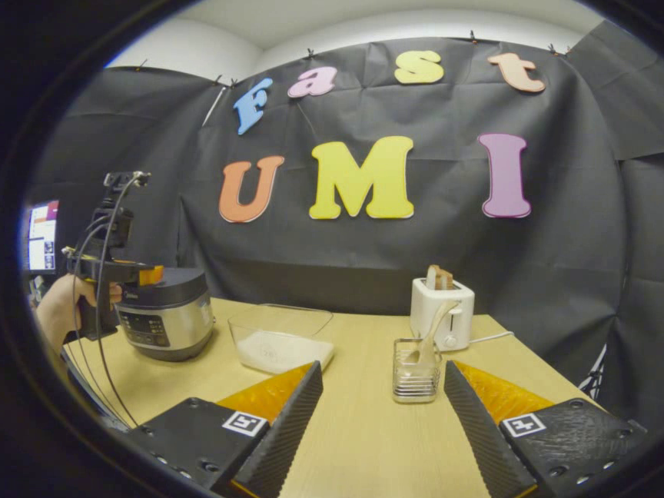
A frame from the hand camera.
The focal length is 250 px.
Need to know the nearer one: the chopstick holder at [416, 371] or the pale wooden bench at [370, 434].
The pale wooden bench.
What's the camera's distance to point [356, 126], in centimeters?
83.4 cm.
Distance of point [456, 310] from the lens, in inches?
18.6 in.
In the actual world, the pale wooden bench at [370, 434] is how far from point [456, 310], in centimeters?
34.0 cm.
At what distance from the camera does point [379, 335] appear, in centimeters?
64.9 cm.
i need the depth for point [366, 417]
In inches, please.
11.9 in.
